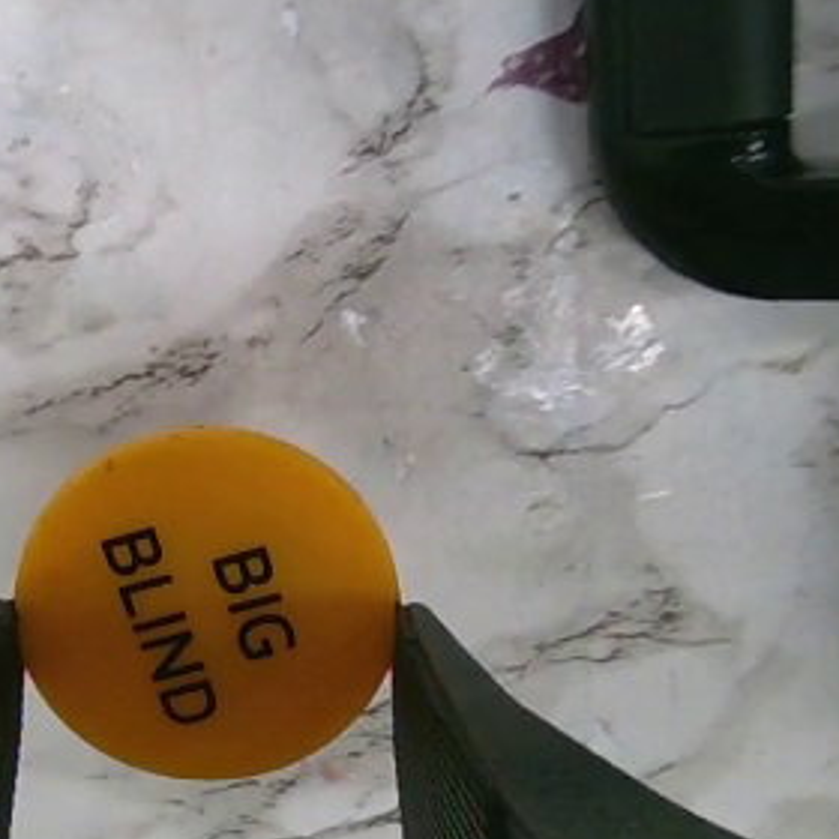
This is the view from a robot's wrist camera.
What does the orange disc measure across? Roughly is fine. 47 mm
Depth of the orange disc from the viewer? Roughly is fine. 144 mm
